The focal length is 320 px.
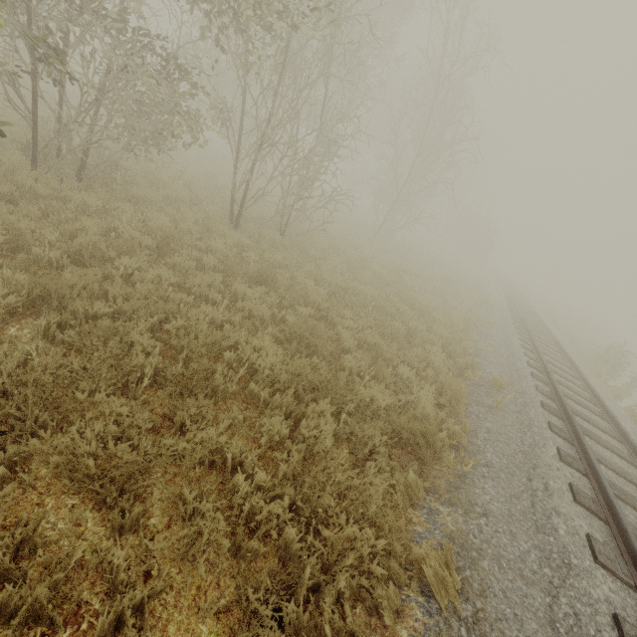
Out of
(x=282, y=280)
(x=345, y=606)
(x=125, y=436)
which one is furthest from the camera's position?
(x=282, y=280)

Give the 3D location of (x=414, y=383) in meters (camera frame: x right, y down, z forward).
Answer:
(1.71, 1.16, 5.66)

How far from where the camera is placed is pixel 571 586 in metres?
3.26

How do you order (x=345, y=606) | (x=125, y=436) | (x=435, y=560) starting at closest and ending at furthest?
1. (x=345, y=606)
2. (x=435, y=560)
3. (x=125, y=436)

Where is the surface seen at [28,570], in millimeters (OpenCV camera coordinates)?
(-1852, 1611, 2033)

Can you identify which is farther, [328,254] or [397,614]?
[328,254]

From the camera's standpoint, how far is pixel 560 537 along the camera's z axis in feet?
12.5

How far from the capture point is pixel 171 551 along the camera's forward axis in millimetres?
2635

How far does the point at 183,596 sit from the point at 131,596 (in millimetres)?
532

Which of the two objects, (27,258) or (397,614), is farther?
(27,258)

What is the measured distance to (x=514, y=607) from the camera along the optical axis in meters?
2.91

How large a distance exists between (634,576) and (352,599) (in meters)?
3.39

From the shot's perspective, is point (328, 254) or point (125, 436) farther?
point (328, 254)

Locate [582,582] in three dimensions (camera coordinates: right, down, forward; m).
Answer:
(2.76, 2.76, 3.33)

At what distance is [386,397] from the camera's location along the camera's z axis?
4.90 m

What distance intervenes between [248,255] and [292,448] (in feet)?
19.2

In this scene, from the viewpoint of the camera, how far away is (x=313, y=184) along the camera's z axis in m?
9.72

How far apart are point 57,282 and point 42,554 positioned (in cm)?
292

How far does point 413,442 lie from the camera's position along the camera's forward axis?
501cm

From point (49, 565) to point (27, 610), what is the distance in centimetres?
36

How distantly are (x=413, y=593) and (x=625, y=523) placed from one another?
3419 millimetres

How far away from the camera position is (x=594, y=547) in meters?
3.76

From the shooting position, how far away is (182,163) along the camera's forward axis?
1484cm
